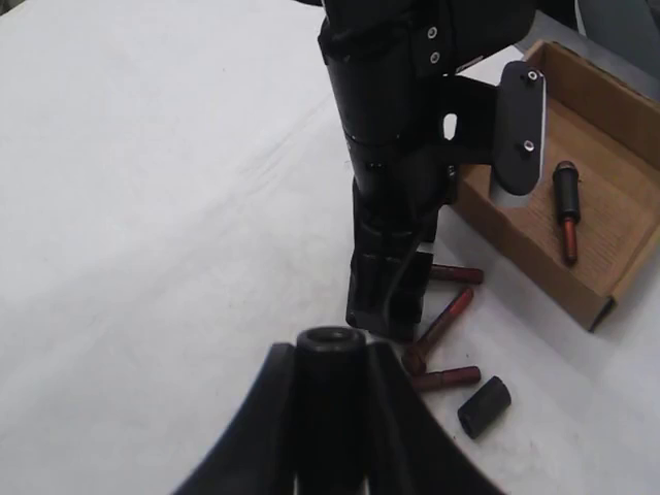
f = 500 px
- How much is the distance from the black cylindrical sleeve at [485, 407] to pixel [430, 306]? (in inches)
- 2.8 inches
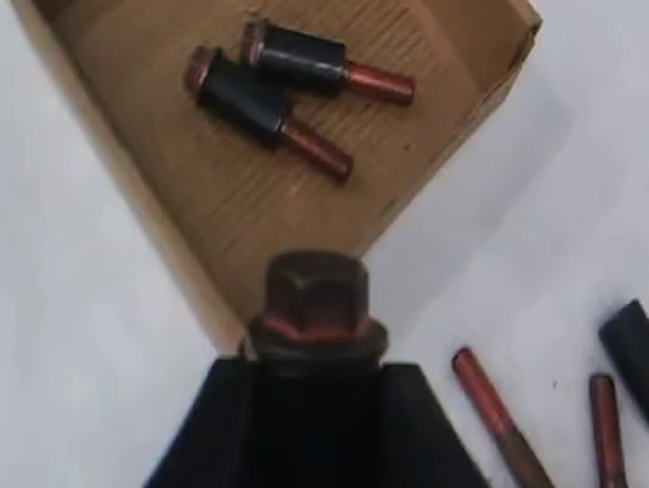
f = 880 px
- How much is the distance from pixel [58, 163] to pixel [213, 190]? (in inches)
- 2.4 inches
